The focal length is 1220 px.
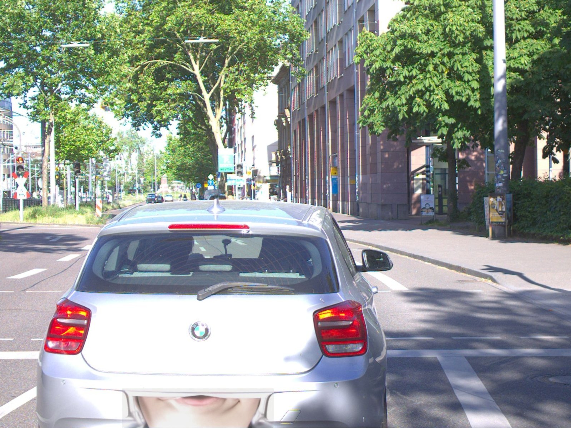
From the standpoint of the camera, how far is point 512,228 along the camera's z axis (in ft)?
112

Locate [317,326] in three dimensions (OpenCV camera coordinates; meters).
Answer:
(0.15, 0.52, 5.67)

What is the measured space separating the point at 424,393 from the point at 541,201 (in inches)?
993

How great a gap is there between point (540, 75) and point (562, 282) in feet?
57.5

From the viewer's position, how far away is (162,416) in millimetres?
5714

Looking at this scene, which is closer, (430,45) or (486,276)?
(486,276)

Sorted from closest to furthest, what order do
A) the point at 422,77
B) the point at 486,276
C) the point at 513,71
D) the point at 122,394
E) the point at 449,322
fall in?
the point at 122,394 < the point at 449,322 < the point at 486,276 < the point at 513,71 < the point at 422,77

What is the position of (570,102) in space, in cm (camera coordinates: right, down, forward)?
(848, -329, 3635)

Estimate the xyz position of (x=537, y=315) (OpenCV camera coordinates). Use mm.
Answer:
(3068, 1230, 14895)

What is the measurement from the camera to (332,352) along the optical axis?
5.64 metres

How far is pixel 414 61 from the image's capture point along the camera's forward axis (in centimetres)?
3760

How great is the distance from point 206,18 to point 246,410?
7245 cm

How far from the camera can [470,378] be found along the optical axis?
9.79 meters

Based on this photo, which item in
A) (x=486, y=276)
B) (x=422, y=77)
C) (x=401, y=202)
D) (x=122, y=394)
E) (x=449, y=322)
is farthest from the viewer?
(x=401, y=202)

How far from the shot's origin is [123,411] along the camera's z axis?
220 inches

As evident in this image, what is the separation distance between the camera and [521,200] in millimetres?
34339

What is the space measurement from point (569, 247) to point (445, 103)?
9812mm

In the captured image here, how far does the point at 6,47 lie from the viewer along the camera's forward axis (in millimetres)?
58610

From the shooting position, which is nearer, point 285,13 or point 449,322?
point 449,322

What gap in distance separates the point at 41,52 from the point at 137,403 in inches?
2127

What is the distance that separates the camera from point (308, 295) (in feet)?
18.5

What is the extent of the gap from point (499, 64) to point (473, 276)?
16288 millimetres
